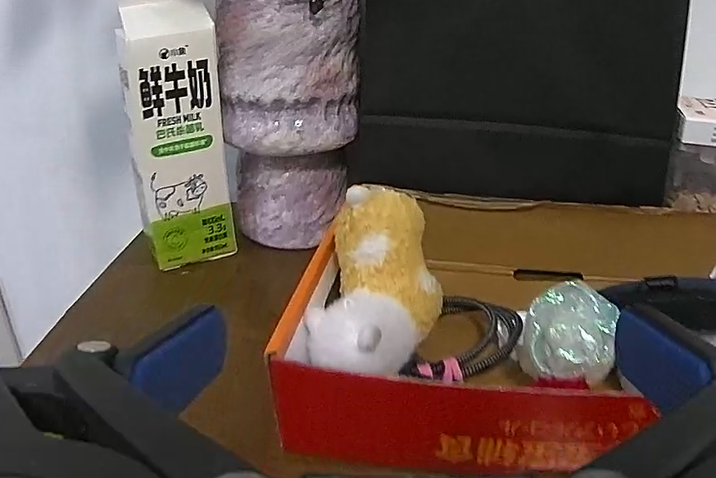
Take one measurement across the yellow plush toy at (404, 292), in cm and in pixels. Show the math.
Real size ≈ 6.7 cm
Edges: (340, 273), (442, 304)
Size in pixels = √((442 - 340)² + (304 - 273)²) = 107 px
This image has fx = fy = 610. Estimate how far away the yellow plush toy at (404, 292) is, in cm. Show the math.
Depth = focal length × real size / size in pixels = 610 × 6.7 / 107 = 38.2 cm
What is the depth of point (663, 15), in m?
0.431
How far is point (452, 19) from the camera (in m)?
0.457
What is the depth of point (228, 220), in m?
0.503
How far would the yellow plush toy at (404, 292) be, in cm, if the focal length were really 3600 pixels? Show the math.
Depth = focal length × real size / size in pixels = 3600 × 6.7 / 107 = 225.4 cm
